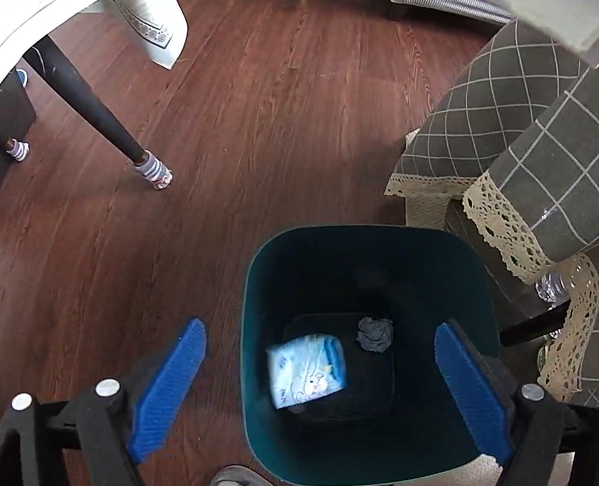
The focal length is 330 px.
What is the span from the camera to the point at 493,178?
0.224 metres

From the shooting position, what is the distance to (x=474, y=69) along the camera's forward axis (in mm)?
306

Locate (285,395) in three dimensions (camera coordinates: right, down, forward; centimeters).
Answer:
(-1.4, 14.3, 28.9)

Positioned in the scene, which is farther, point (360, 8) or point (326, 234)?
point (360, 8)

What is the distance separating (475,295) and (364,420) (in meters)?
0.292

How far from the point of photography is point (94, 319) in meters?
0.526

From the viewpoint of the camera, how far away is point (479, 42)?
908 mm

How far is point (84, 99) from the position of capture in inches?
14.71

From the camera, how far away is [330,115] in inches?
28.44

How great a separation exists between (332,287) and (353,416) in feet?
0.715

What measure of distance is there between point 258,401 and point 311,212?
40.0cm

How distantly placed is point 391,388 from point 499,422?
0.476m

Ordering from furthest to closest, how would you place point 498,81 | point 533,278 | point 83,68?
1. point 83,68
2. point 498,81
3. point 533,278

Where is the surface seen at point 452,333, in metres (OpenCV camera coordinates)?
(0.048, 0.029, 0.095)

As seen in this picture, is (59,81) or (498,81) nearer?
(498,81)

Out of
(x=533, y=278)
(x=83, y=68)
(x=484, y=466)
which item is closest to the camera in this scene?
(x=533, y=278)

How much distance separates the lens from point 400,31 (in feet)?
2.937

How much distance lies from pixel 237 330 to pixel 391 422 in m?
0.285

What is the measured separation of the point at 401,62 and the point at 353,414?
88.4cm

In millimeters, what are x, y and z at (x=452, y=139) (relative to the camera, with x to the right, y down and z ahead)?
(192, -130, 373)

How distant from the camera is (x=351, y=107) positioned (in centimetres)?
73.5

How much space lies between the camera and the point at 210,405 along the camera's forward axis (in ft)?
1.575
